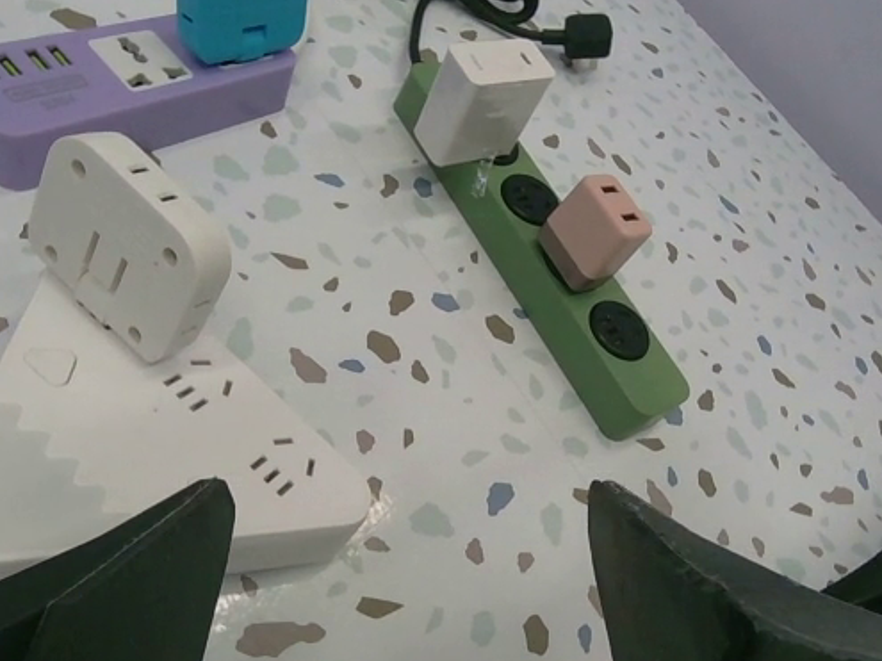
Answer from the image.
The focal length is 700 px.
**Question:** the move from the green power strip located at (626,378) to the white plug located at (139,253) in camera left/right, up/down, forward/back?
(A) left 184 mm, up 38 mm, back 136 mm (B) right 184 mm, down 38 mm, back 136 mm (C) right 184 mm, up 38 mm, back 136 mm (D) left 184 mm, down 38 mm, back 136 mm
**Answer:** (A)

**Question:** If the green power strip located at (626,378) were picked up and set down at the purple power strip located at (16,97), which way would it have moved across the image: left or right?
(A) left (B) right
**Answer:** (A)

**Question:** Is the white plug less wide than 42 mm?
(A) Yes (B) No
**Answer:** (B)

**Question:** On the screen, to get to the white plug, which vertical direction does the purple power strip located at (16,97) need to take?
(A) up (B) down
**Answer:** (B)

